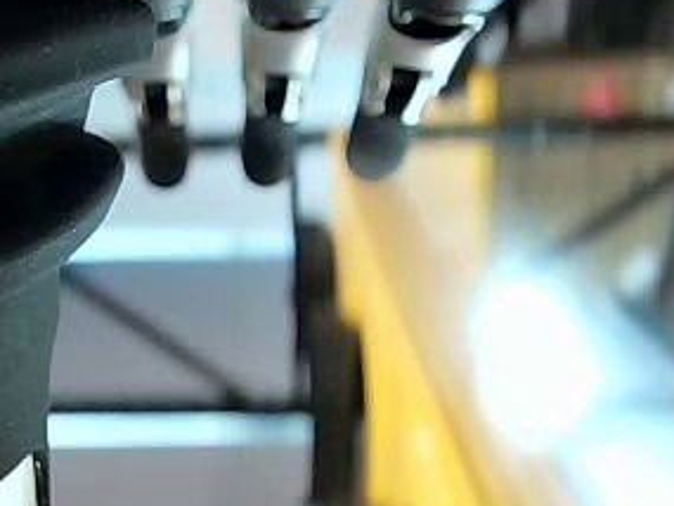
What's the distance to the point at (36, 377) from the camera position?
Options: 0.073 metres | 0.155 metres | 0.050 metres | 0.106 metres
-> 0.073 metres
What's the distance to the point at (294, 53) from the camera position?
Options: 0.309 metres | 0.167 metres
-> 0.167 metres
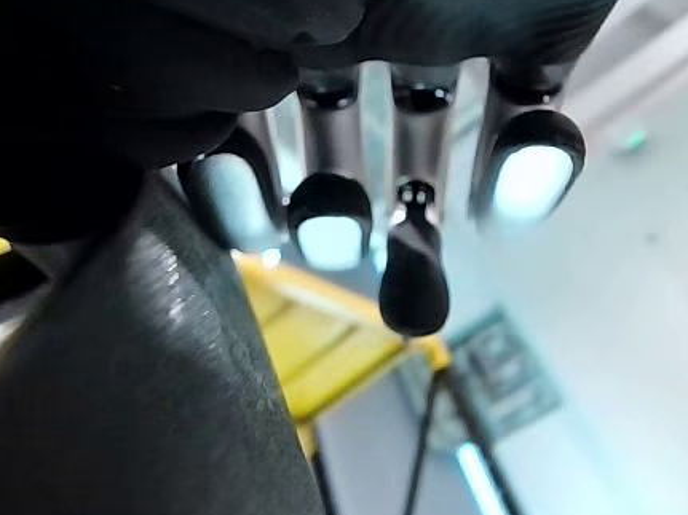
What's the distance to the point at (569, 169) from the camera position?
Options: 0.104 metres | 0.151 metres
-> 0.104 metres
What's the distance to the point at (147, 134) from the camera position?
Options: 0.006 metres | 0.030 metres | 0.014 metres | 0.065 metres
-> 0.065 metres
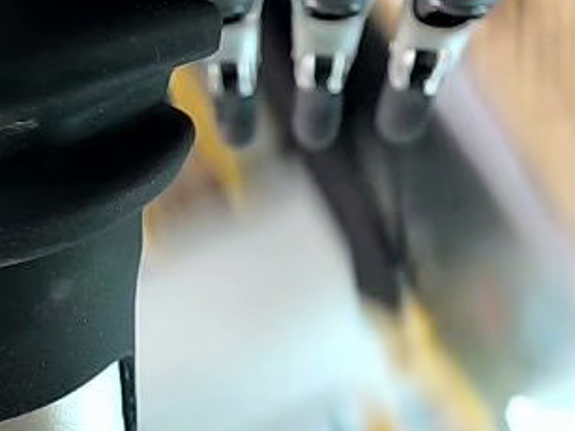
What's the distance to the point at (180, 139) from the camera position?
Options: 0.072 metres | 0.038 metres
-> 0.072 metres
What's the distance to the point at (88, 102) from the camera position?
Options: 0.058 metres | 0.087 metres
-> 0.058 metres
